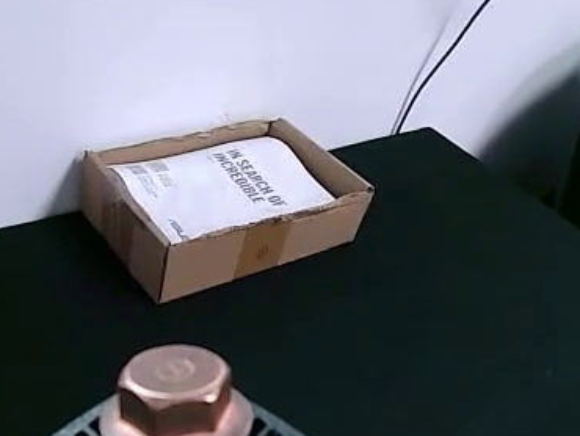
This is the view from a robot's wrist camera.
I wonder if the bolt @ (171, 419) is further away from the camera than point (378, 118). no
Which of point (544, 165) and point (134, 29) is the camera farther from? Point (544, 165) is the farther one.
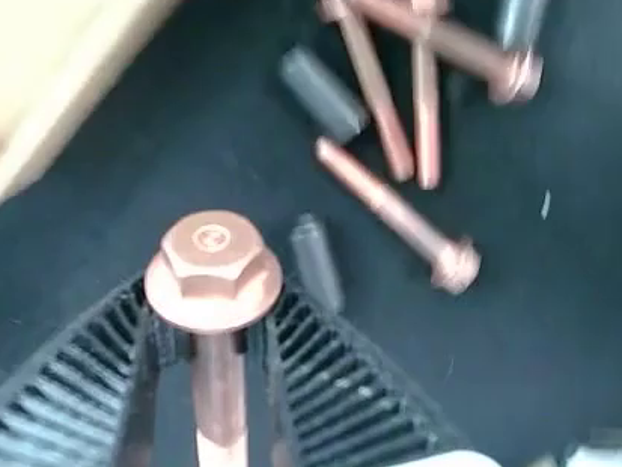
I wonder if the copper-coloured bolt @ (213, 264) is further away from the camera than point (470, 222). no
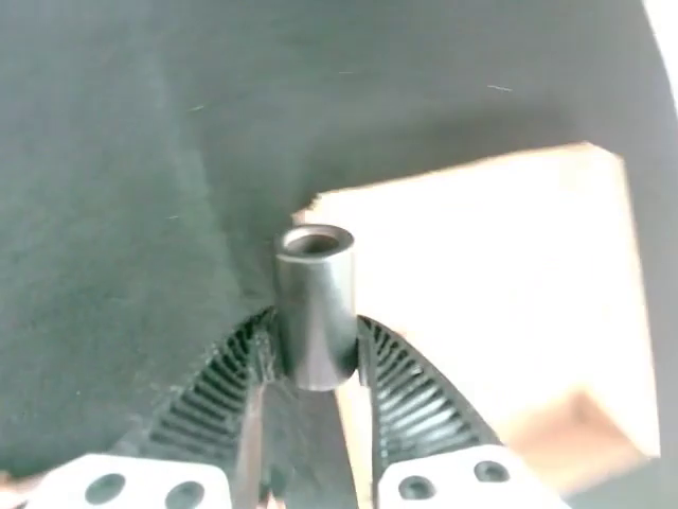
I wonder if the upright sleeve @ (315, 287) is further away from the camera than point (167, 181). no
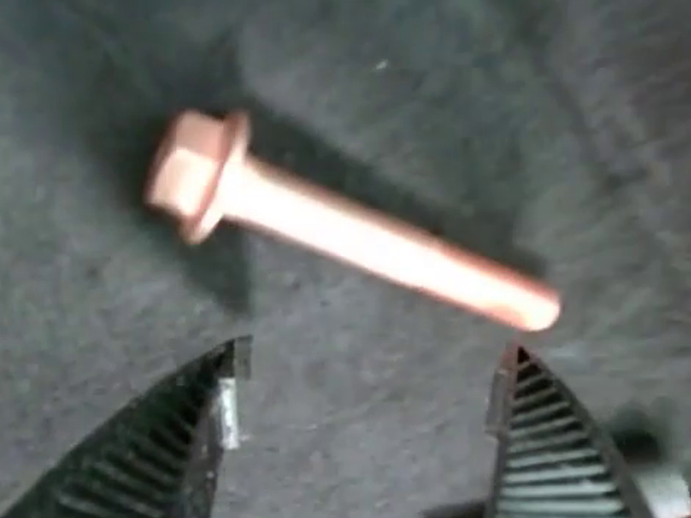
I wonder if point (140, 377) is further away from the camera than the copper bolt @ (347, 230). yes
